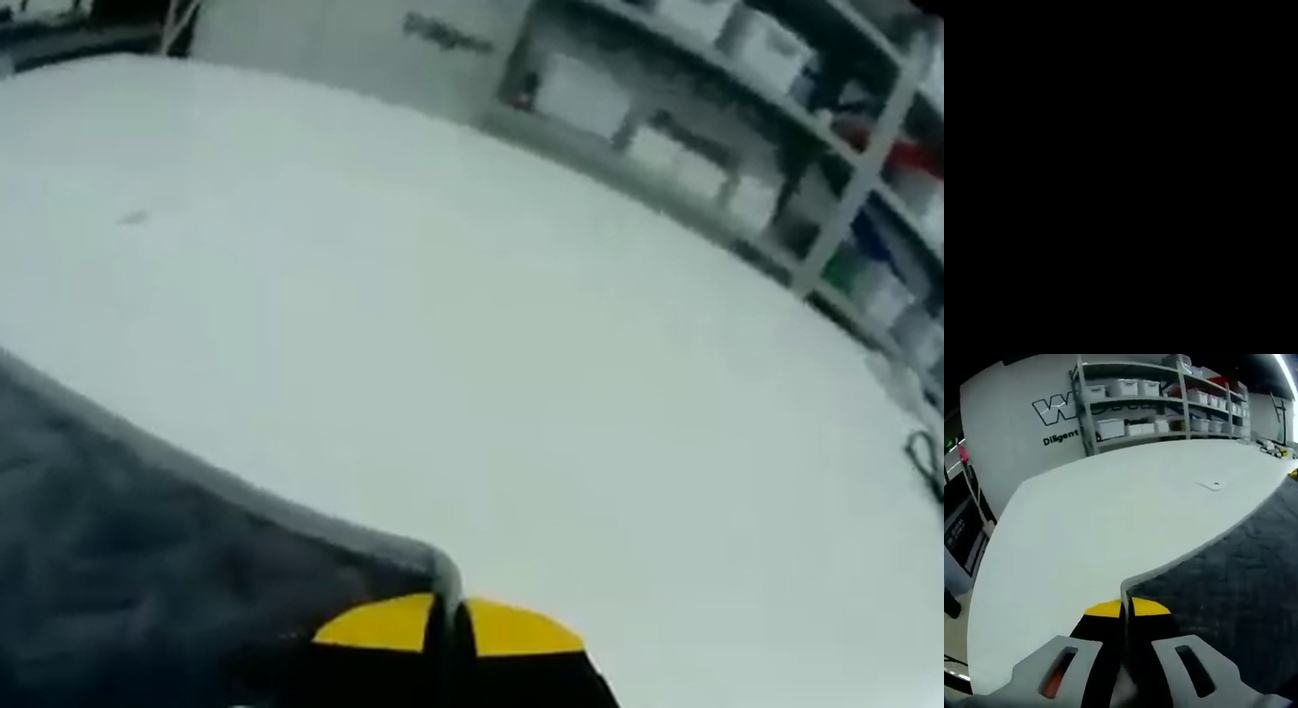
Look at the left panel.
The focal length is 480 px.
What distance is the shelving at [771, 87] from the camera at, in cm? 131 centimetres
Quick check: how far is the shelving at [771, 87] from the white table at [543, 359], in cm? 181 centimetres
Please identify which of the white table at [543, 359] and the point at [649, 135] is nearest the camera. the white table at [543, 359]
